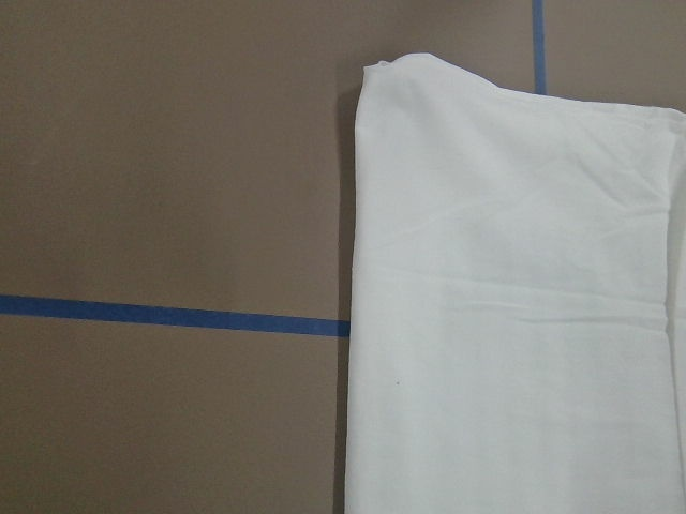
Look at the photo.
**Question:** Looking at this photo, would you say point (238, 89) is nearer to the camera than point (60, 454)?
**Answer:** no

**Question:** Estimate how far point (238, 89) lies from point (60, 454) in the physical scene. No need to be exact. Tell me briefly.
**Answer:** Approximately 9in.

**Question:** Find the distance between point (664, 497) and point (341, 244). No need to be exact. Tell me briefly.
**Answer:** Close to 11in.

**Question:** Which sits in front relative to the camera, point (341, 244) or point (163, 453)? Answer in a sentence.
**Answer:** Point (163, 453) sits closer.

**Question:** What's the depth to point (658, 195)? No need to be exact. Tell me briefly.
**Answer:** Approximately 15in.

